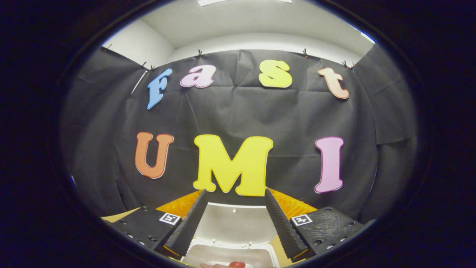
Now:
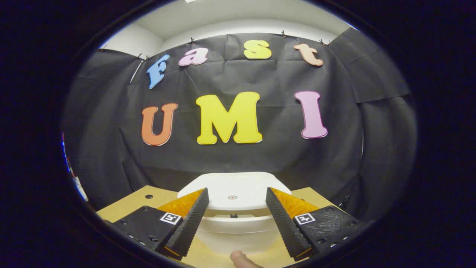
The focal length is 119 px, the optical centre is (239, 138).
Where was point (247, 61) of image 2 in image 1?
[262, 89]
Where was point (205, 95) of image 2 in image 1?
[205, 134]
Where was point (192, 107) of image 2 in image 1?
[190, 145]
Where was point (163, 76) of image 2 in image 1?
[162, 96]
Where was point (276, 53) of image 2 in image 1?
[297, 80]
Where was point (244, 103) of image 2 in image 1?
[252, 152]
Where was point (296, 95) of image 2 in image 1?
[317, 143]
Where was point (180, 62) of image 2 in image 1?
[182, 82]
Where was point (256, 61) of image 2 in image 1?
[273, 91]
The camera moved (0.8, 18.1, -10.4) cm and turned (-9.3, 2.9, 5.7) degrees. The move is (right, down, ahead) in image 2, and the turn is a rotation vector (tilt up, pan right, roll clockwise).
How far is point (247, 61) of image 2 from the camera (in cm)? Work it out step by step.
Match in image 1: (262, 89)
Lens distortion: too large to triangulate
Depth by eye ~ 62.0 cm
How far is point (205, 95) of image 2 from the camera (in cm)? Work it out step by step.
Match in image 1: (205, 134)
Lens distortion: too large to triangulate
Depth by eye ~ 62.7 cm
